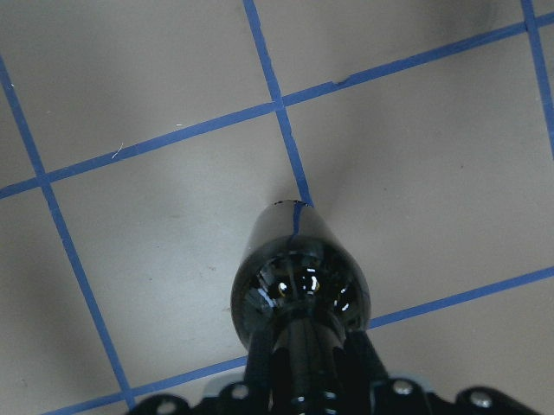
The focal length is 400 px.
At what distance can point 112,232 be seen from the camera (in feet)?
1.306

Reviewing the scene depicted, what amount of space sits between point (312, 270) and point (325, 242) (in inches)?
0.83

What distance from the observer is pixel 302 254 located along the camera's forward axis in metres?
0.193

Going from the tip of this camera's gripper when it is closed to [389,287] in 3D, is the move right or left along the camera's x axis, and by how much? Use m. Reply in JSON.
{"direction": "right", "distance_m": 0.099}

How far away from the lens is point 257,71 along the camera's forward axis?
0.374 meters

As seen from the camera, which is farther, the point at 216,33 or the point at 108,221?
the point at 108,221

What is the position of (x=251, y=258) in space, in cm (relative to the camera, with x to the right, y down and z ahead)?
(-1.6, 2.7, 20.4)

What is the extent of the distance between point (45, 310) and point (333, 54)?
1.268 ft

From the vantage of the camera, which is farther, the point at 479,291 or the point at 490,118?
the point at 479,291

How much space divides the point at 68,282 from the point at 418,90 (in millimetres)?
394

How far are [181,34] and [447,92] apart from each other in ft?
0.833

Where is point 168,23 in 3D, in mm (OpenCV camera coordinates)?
(-105, -167, 368)

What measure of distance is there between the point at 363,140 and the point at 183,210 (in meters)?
0.187

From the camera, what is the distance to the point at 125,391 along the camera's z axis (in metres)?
0.424

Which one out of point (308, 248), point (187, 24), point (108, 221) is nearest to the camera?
point (308, 248)

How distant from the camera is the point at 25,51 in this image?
1.220 ft

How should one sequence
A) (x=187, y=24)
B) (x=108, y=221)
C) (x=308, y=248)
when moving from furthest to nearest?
(x=108, y=221) → (x=187, y=24) → (x=308, y=248)

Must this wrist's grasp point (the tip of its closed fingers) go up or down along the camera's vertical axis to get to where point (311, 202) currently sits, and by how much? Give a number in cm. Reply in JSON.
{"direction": "up", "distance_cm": 6.2}

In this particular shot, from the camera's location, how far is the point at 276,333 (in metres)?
0.165

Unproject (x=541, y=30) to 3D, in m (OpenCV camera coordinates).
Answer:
(0.240, -0.162, 0.368)

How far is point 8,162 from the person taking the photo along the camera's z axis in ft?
1.272

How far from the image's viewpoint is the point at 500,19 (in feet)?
1.202

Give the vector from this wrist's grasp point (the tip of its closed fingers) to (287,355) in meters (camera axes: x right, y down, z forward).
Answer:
(-0.009, -0.008, -0.023)

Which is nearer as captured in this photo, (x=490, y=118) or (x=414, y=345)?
(x=490, y=118)

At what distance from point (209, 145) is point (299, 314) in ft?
0.827

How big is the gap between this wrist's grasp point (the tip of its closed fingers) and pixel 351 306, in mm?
39

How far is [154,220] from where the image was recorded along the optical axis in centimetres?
39.6
